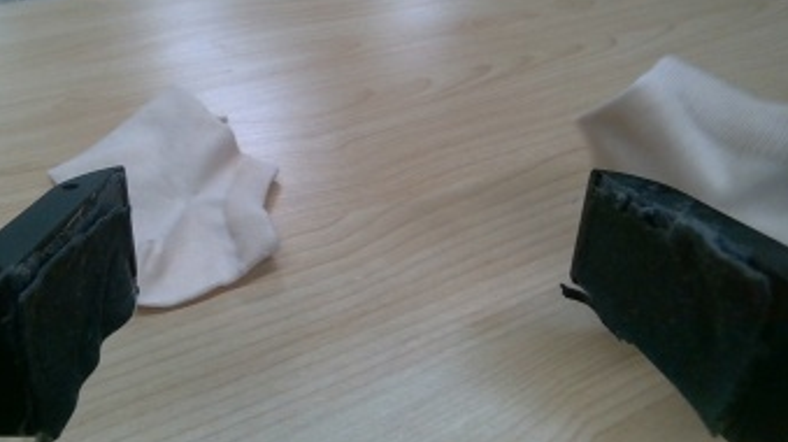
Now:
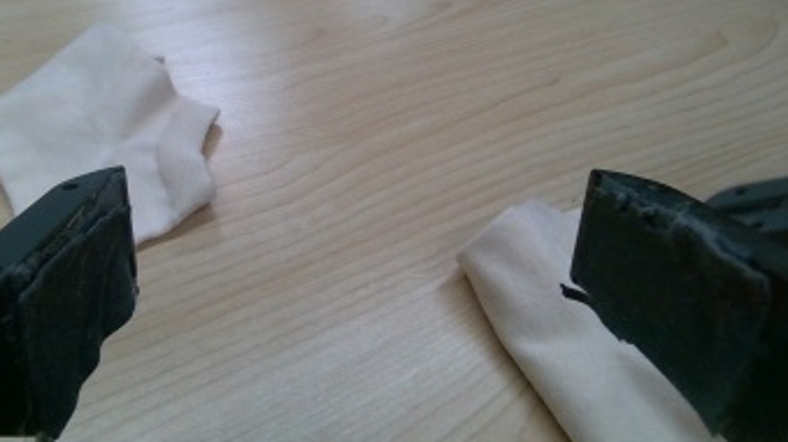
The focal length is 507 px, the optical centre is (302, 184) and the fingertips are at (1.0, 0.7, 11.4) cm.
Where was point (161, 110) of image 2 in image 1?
[227, 167]
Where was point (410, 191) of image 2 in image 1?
[456, 248]
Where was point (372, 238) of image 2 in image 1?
[422, 292]
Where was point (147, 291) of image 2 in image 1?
[219, 335]
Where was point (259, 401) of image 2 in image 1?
[322, 441]
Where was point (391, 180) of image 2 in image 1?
[438, 237]
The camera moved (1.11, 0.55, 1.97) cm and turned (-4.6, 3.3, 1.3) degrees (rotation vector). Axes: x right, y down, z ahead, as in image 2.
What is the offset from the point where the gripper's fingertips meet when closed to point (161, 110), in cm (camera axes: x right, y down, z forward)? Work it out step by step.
Match in image 1: (227, 167)
Lens distortion: small
With the camera's turn undone = (227, 167) rotated by (4.6, -3.3, -1.3) degrees = (195, 128)
Disparity in x = 195 - 161 = 34 px
Pixels from centre = 195 - 302 = -107 px
Depth = (focal length × move right - pixels from centre × move ahead) / disparity = (507 × 1.11 - (-107) × 1.97) / 34 = (562.77 - (-210.79)) / 34 = 773.56 / 34 = 22.8 cm
Right of the camera = (x - centre x) × depth / focal length = (161 - 302) × 22.8 / 507 = -6.3 cm
Down from the camera = (y - centre y) × depth / focal length = (110 - 184) × 22.8 / 507 = -3.3 cm
Offset = (right, down, depth) - fingertips = (-6.3, -3.3, 22.8) - (1.0, 0.7, 11.4) = (-7.3, -4.0, 11.4) cm
Is that point where the fingertips would close? no
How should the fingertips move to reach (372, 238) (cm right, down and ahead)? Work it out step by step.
Match in image 1: (422, 292)
Lens distortion: small
With the camera's turn undone = (422, 292) rotated by (4.6, -3.3, -1.3) degrees = (392, 247)
Disparity in x = 392 - 372 = 20 px
Pixels from centre = 392 - 302 = 90 px
Depth = (focal length × move right - pixels from centre × move ahead) / disparity = (507 × 1.11 - 90 × 1.97) / 20 = (562.77 - 177.3) / 20 = 385.47 / 20 = 19.3 cm
Right of the camera = (x - centre x) × depth / focal length = (372 - 302) × 19.3 / 507 = 2.7 cm
Down from the camera = (y - centre y) × depth / focal length = (238 - 184) × 19.3 / 507 = 2.1 cm
Offset = (right, down, depth) - fingertips = (2.7, 2.1, 19.3) - (1.0, 0.7, 11.4) = (1.7, 1.4, 7.9) cm
Is that point where the fingertips would close? no
